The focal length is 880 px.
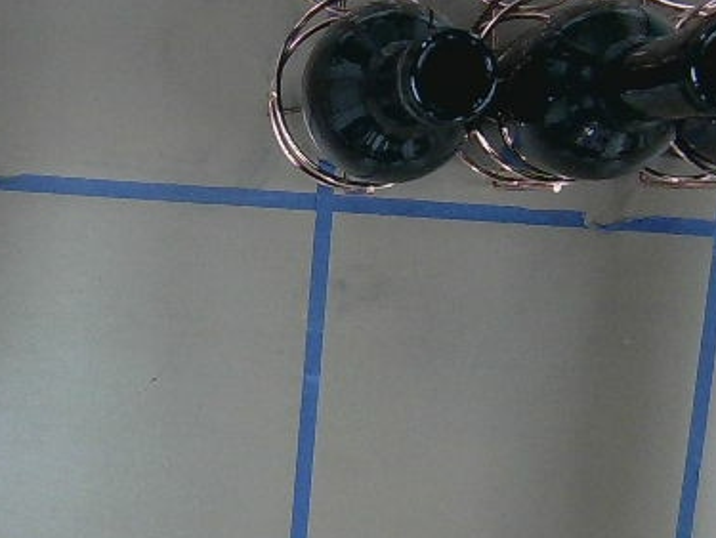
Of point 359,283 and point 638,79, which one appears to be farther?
point 359,283

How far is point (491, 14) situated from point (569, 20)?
0.157 m

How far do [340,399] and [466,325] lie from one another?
3.39 inches

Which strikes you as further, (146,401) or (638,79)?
(146,401)

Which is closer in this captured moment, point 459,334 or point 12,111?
point 12,111

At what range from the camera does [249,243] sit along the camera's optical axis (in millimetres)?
505

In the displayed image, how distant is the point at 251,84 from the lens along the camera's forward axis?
19.62 inches

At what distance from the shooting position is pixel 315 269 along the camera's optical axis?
0.511 metres

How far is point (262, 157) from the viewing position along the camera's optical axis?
19.78 inches

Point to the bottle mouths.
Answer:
(447, 75)

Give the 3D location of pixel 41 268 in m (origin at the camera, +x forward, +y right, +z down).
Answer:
(0.493, -0.181, -0.001)

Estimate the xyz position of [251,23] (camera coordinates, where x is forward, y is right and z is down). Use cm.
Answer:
(49.6, -6.0, -13.7)

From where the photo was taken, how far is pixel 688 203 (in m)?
0.533

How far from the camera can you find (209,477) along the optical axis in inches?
20.22

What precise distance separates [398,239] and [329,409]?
108 mm

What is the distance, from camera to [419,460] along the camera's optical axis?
52.8 cm

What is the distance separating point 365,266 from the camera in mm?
514

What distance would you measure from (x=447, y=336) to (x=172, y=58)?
22.4 cm
